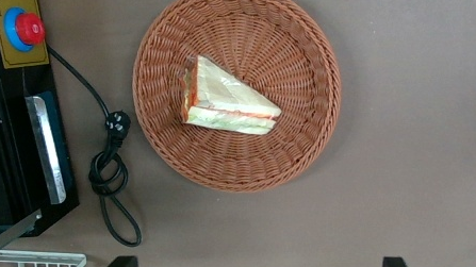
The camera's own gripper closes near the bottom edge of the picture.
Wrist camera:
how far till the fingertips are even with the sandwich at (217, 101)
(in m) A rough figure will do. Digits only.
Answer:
0.36
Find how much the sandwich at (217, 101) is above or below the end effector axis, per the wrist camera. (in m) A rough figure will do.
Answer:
up: 0.03
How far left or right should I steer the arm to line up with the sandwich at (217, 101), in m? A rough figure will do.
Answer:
left: 0.08
